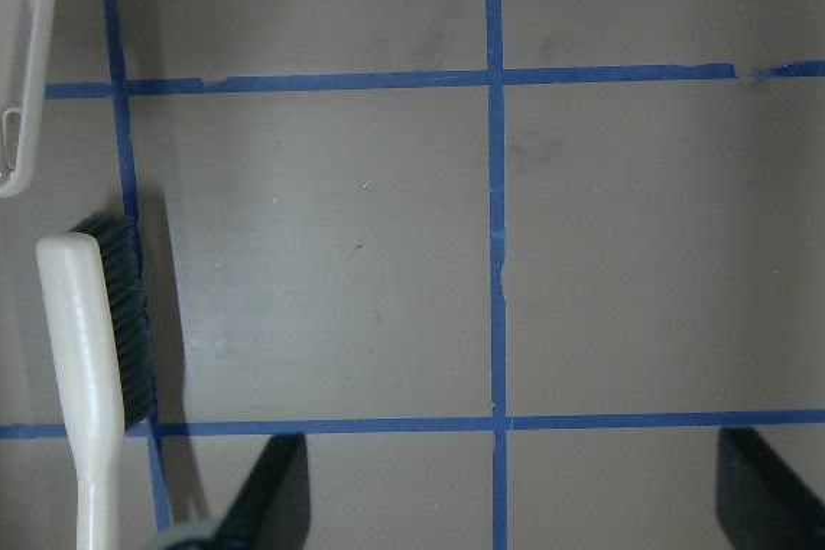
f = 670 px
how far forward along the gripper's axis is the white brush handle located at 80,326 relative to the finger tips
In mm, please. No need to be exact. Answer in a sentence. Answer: The forward distance from the fingertips along the gripper's pointing direction to the white brush handle located at 80,326 is 232 mm.
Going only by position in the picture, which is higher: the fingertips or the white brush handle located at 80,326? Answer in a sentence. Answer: The white brush handle located at 80,326 is higher in the picture.
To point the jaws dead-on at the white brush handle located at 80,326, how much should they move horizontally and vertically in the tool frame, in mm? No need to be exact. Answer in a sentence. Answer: In the tool frame, pointing the fingers straight at the white brush handle located at 80,326 calls for a shift of 240 mm to the left and 39 mm down.
